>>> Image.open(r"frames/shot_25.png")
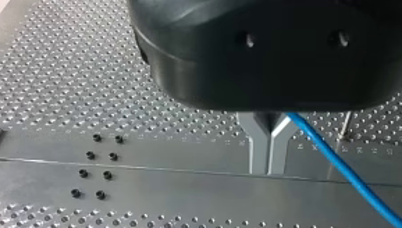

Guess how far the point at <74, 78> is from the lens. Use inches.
Roughly 26.7in
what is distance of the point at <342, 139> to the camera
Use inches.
Roughly 22.4in
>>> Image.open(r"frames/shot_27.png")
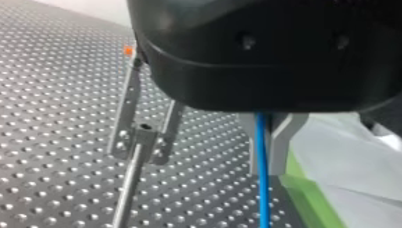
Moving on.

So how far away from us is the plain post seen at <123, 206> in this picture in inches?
Roughly 9.5in
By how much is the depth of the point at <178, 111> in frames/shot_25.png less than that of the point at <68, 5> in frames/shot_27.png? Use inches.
24.4in
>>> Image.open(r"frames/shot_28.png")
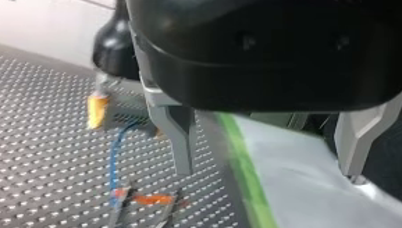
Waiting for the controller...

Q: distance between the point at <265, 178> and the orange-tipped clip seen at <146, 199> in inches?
Roughly 18.3in
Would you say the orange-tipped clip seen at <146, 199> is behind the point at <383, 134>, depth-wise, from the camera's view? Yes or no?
No
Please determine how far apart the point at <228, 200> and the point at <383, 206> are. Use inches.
Roughly 15.1in
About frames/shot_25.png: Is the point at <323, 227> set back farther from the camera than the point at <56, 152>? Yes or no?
No
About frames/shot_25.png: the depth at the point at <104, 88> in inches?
Roughly 26.0in
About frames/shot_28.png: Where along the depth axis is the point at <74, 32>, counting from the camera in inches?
Roughly 49.4in
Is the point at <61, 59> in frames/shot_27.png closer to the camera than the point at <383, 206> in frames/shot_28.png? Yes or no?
Yes
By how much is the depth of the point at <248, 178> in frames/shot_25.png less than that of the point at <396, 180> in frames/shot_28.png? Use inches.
10.9in
